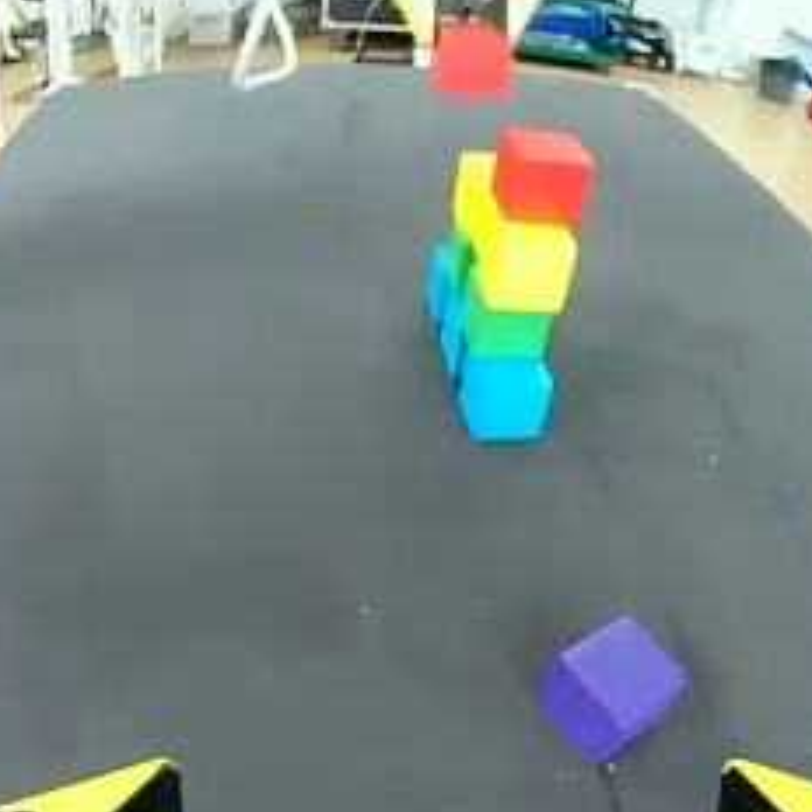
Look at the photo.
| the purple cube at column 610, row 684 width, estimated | 4.0 centimetres |
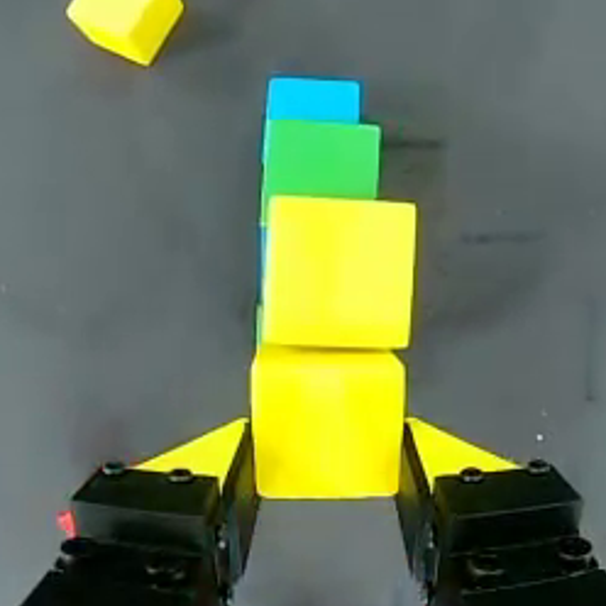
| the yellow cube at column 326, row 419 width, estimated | 3.0 centimetres |
